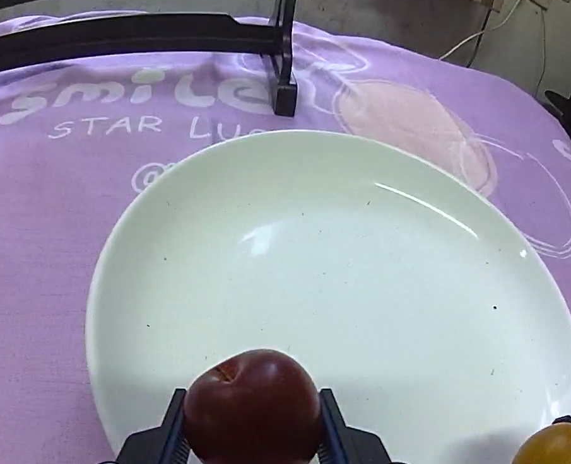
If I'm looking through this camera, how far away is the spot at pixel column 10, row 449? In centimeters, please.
11.5 cm
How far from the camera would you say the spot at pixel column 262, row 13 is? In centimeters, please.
89.2 cm
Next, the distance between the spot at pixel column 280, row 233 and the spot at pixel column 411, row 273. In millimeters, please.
80 mm
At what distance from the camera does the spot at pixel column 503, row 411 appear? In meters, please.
0.167 m
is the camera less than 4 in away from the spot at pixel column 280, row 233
no
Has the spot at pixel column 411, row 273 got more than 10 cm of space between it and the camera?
yes
